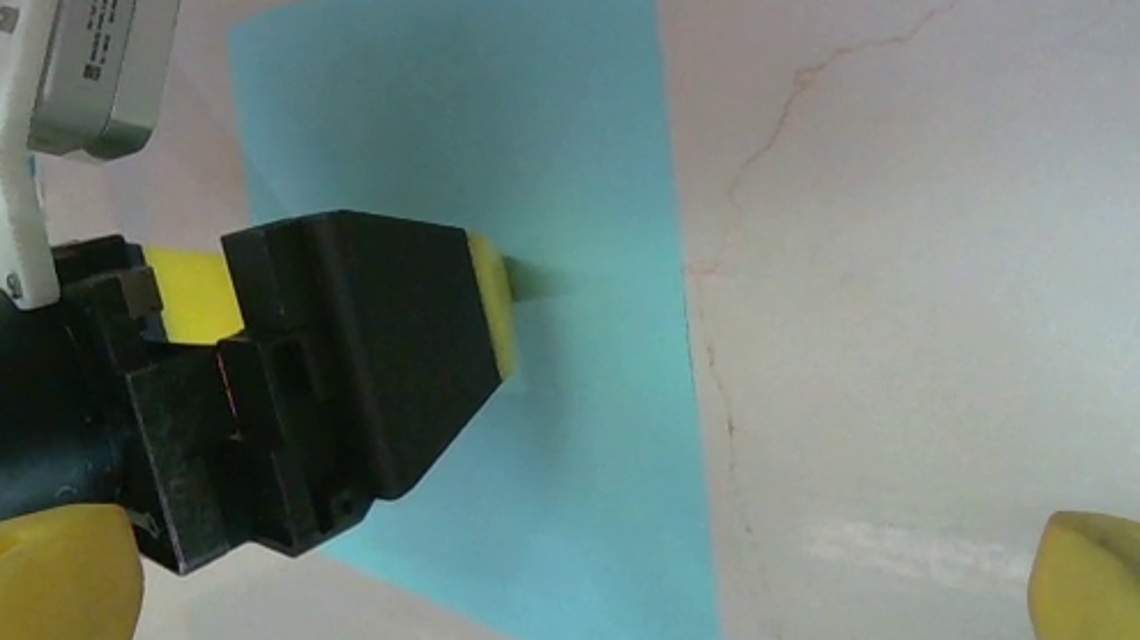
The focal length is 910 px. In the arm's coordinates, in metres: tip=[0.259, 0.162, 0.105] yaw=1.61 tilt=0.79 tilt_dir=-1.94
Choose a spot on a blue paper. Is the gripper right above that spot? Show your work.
Blue paper: pixel (473, 88)
Going straight down, the gripper lands at: (941, 349)
Offset right in the picture ≈ -0.125 m
Offset up in the picture ≈ 0.044 m
Picture right, in the arm's axes = (cos(yaw), sin(yaw)) = (cos(1.61), sin(1.61)) = (-0.039, 0.999)
Picture up, in the arm's axes = (-sin(yaw), cos(yaw)) = (-0.999, -0.039)
Move = offset right × picture right + offset up × picture up = -0.125 × (-0.039, 0.999) + 0.044 × (-0.999, -0.039) = (-0.039, -0.127) m
Goal = tip + move = (0.259, 0.162) + (-0.039, -0.127) = (0.220, 0.035) m
Distance to move = √((-0.039)² + (-0.127)²) = 0.133 m
Lined up (within 0.02 m)? 0.133 ≥ 0.02, so no
